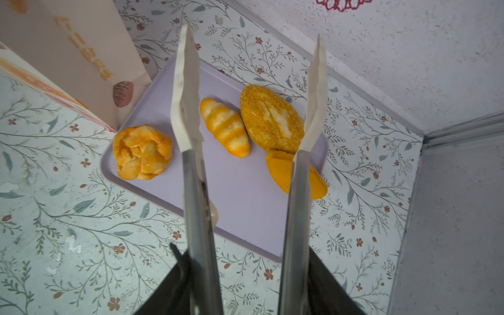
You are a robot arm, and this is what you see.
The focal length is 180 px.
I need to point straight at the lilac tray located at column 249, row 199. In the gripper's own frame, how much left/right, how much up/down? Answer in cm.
Right 0.2 cm, down 14.2 cm

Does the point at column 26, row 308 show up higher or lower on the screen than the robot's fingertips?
Lower

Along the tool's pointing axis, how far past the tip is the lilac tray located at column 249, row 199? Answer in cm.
Approx. 20.7 cm

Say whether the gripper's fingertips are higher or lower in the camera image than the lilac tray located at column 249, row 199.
Lower

